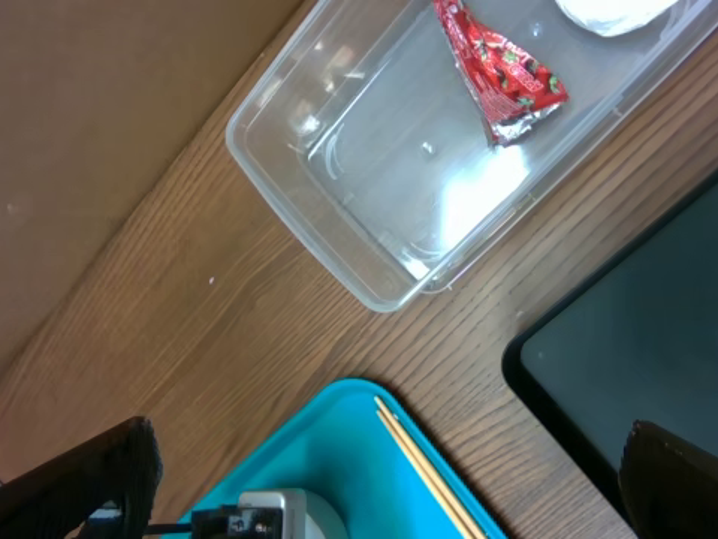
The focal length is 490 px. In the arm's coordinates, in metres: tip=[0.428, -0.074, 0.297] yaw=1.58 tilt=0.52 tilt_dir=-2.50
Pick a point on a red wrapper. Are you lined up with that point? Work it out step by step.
Red wrapper: at (516, 89)
Where the gripper would land: (512, 305)
Error right in the image ≈ 0.004 m
Error up in the image ≈ 0.166 m
Image right, in the arm's axes = (cos(yaw), sin(yaw)) = (cos(1.58), sin(1.58)) = (-0.009, 1.000)
Image up, in the arm's axes = (-sin(yaw), cos(yaw)) = (-1.000, -0.009)
Move = error right × image right + error up × image up = 0.004 × (-0.009, 1.000) + 0.166 × (-1.000, -0.009) = (-0.166, 0.003) m
Target = tip + move = (0.428, -0.074) + (-0.166, 0.003) = (0.262, -0.071) m
Length of the move = √((-0.166)² + 0.003²) = 0.166 m
Lined up (within 0.02 m)? 0.166 ≥ 0.02, so no
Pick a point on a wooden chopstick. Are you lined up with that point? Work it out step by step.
Wooden chopstick: at (443, 494)
Where the gripper would land: (512, 305)
Error right in the image ≈ -0.052 m
Error up in the image ≈ -0.162 m
Image right, in the arm's axes = (cos(yaw), sin(yaw)) = (cos(1.58), sin(1.58)) = (-0.009, 1.000)
Image up, in the arm's axes = (-sin(yaw), cos(yaw)) = (-1.000, -0.009)
Move = error right × image right + error up × image up = -0.052 × (-0.009, 1.000) + (-0.162) × (-1.000, -0.009) = (0.162, -0.051) m
Target = tip + move = (0.428, -0.074) + (0.162, -0.051) = (0.590, -0.125) m
Length of the move = √(0.162² + (-0.051)²) = 0.170 m
Lined up (within 0.02 m)? 0.170 ≥ 0.02, so no
